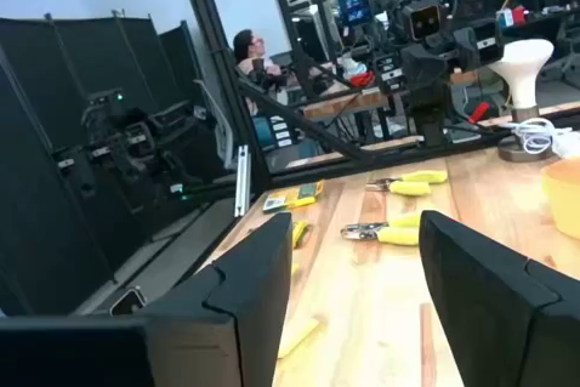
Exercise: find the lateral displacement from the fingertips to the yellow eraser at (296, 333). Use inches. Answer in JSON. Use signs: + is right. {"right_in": -1.6}
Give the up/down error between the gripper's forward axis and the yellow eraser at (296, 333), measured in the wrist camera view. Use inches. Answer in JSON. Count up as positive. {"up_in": -9.2}
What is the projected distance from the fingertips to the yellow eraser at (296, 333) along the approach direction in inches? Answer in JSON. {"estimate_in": 8.2}
